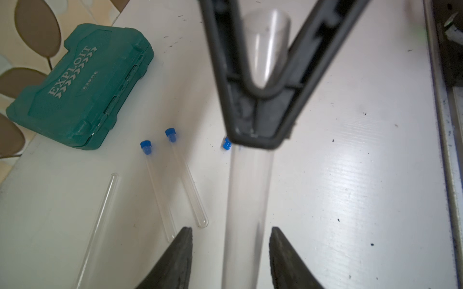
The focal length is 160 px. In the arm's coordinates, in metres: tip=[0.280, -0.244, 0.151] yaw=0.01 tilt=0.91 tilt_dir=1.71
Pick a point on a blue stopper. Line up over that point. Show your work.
Blue stopper: pixel (145, 145)
Where the gripper would land: (248, 228)
Error right in the picture ≈ -0.169 m
Error up in the picture ≈ 0.121 m
Picture right, in the arm's axes = (cos(yaw), sin(yaw)) = (cos(0.01), sin(0.01)) = (1.000, 0.010)
Picture up, in the arm's axes = (-sin(yaw), cos(yaw)) = (-0.010, 1.000)
Move = error right × picture right + error up × picture up = -0.169 × (1.000, 0.010) + 0.121 × (-0.010, 1.000) = (-0.170, 0.119) m
Target = tip + move = (0.280, -0.244) + (-0.170, 0.119) = (0.110, -0.125) m
Length of the move = √((-0.170)² + 0.119²) = 0.208 m
Already lined up (within 0.02 m)? 0.208 ≥ 0.02, so no
